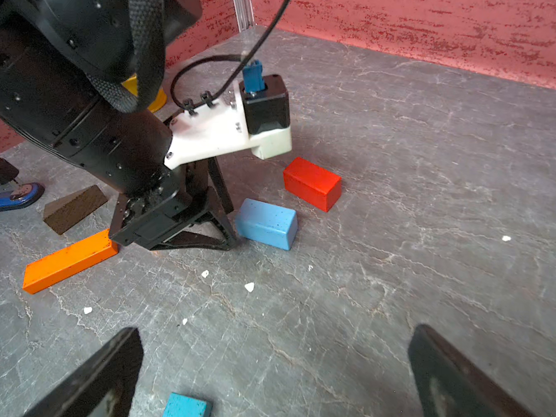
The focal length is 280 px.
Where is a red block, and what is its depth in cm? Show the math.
Position in the image: (310, 182)
Opposite edges: (285, 168), (339, 197)
Apparent size = sqrt((339 - 285)**2 + (197 - 168)**2) = 61 px
Actual size ~ 6.5 cm
Distance = focal length * actual size / apparent size = 280 * 6.5 / 61 = 29.8 cm
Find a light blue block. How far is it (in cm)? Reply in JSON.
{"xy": [265, 222], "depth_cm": 27.4}
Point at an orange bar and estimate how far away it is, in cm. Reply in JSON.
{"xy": [49, 270], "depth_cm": 29.0}
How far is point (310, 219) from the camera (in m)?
0.303
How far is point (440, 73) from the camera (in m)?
0.457
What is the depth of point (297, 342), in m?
0.227
